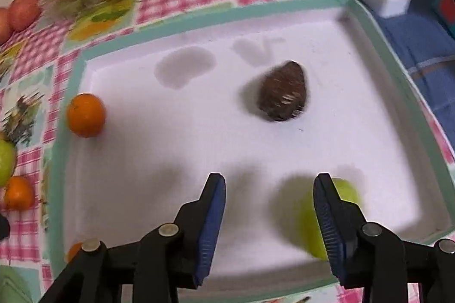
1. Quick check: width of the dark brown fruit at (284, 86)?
around 3.4 cm
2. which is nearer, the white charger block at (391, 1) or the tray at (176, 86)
the tray
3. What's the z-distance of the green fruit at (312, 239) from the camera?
around 15.2 cm
